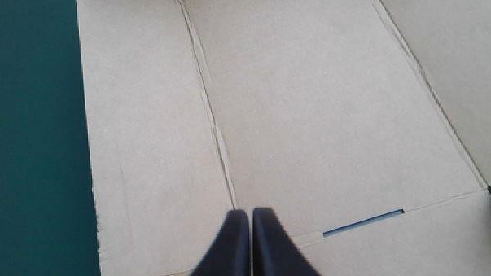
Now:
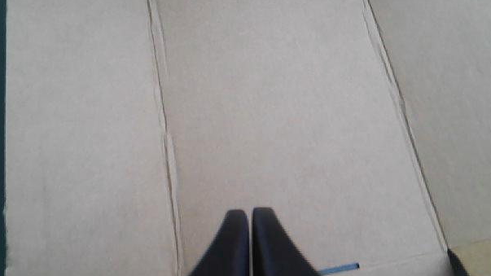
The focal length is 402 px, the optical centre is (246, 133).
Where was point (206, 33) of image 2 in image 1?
[239, 43]
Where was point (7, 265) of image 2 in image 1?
[98, 230]
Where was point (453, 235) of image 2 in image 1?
[490, 173]
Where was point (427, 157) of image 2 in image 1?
[452, 110]
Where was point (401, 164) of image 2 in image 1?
[429, 119]
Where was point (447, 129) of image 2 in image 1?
[467, 84]
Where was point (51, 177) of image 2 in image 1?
[126, 162]
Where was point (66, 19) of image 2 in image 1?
[127, 47]
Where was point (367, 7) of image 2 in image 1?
out of view
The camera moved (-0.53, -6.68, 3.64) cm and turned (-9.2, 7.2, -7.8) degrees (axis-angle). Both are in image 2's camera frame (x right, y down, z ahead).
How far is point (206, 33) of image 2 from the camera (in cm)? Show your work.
Match in image 1: (239, 43)
Lens distortion: small
Without the rotation = (239, 43) rotated by (9.2, -7.2, 7.8) degrees = (204, -33)
Disparity in y = -33 - 33 = -66 px
Pixels from centre = -33 - 133 = -166 px
Depth = (focal length · move down - pixels from centre · move ahead) / disparity = (402 · (-6.68) - (-166) · 3.64) / (-66) = (-2685.36 - (-604.24)) / (-66) = -2081.12 / (-66) = 31.5 cm
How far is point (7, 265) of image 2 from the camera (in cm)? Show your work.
Match in image 1: (98, 230)
Lens distortion: small
Without the rotation = (98, 230) rotated by (9.2, -7.2, 7.8) degrees = (34, 142)
Disparity in y = 142 - 265 = -123 px
Pixels from centre = 142 - 133 = 9 px
Depth = (focal length · move down - pixels from centre · move ahead) / disparity = (402 · (-6.68) - 9 · 3.64) / (-123) = (-2685.36 - 32.76) / (-123) = -2718.12 / (-123) = 22.1 cm
